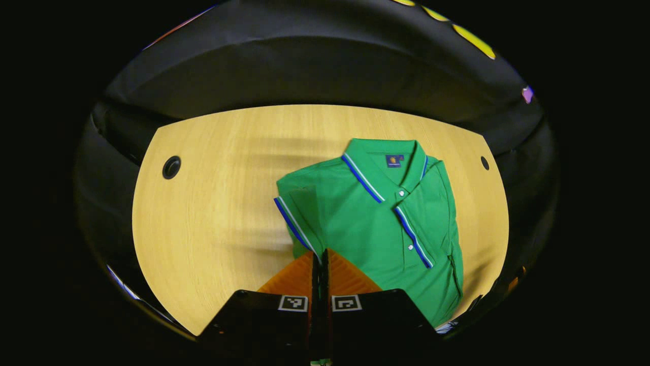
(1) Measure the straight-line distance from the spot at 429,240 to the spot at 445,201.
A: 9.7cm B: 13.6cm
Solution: A
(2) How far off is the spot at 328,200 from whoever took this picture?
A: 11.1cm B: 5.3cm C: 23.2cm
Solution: C
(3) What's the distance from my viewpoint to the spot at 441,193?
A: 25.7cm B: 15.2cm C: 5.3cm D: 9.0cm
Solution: A
